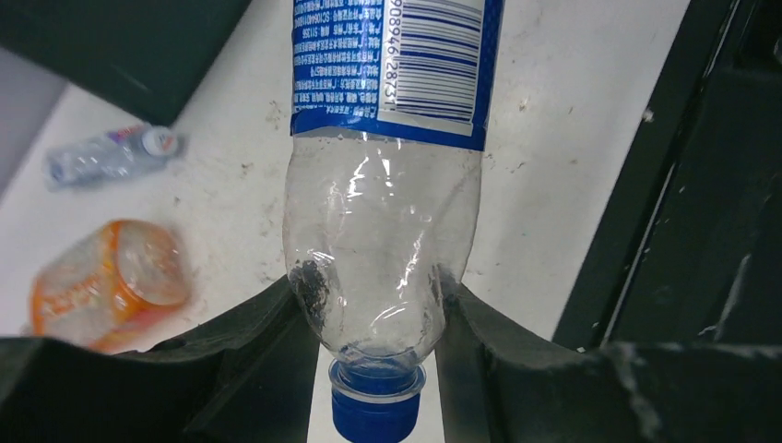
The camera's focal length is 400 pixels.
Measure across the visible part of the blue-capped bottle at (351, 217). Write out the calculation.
Real size ≈ 5.1 cm
Opposite edges: (285, 214), (475, 223)
Size in the image = √((475 - 285)² + (223 - 214)²) = 190 px
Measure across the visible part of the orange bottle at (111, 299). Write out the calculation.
Real size ≈ 11.0 cm
Opposite edges: (76, 245), (135, 334)
Size in the image = √((135 - 76)² + (334 - 245)²) = 107 px
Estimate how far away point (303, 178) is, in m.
0.102
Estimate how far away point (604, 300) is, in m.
0.317
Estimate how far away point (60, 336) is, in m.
0.377
